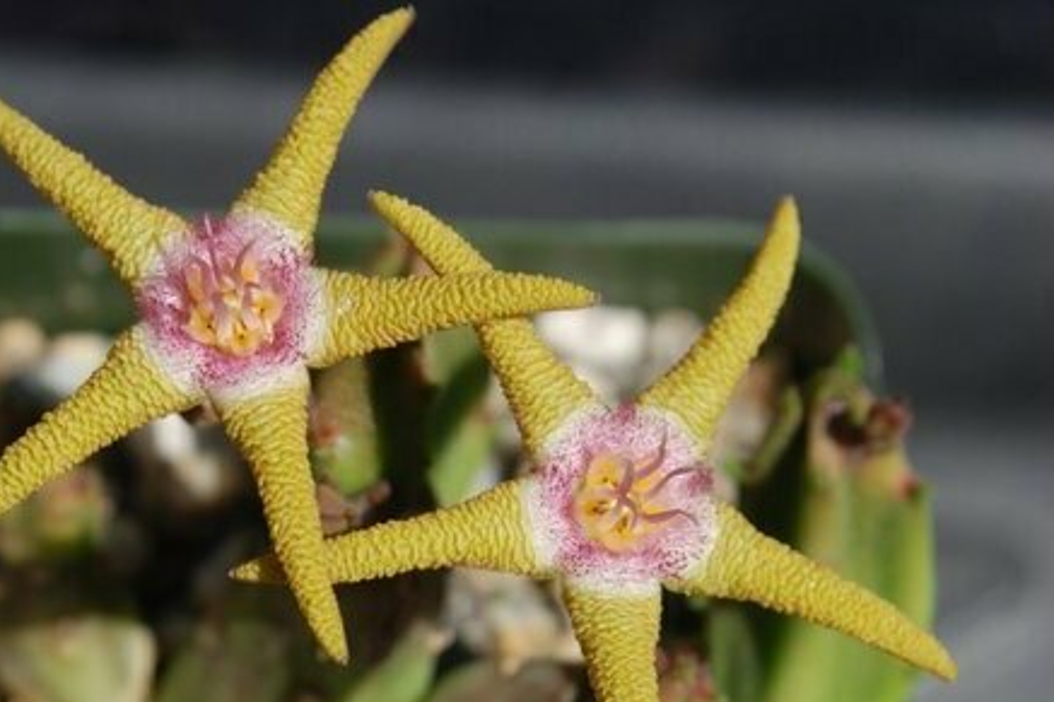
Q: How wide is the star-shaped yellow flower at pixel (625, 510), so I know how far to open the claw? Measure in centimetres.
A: 3 centimetres
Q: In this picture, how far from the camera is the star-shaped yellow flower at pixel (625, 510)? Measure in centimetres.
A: 14 centimetres
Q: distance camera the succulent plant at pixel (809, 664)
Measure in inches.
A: 6 inches
